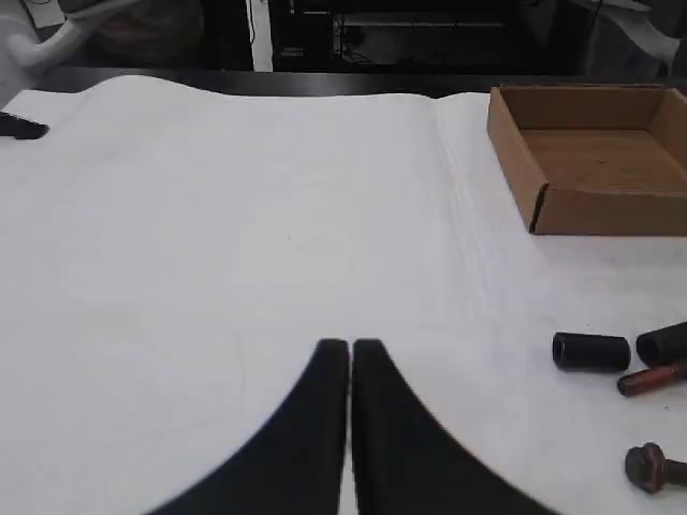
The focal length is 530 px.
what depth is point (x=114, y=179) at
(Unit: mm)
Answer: Approx. 411 mm.
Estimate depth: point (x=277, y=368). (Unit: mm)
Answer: Approx. 277 mm.
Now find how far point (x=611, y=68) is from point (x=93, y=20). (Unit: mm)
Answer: Approx. 1550 mm.
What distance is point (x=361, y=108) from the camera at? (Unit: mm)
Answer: Approx. 511 mm.
